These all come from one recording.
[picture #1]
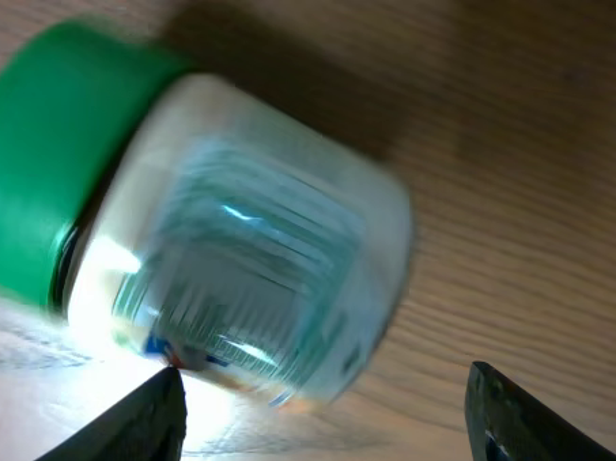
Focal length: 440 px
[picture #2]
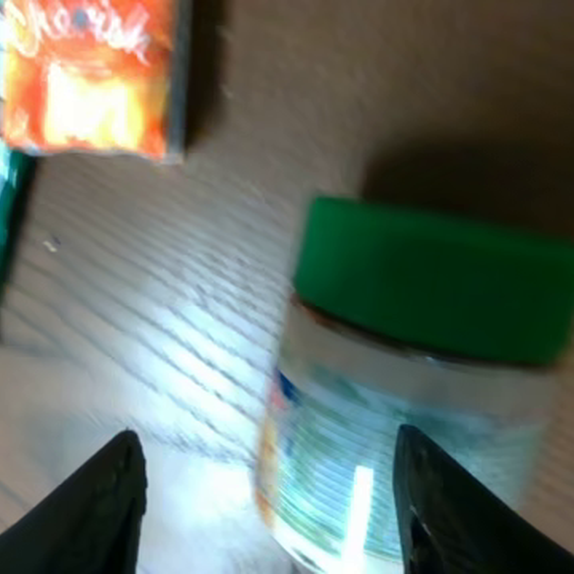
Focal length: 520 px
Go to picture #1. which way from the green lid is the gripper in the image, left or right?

right

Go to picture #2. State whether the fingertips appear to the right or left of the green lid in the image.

left

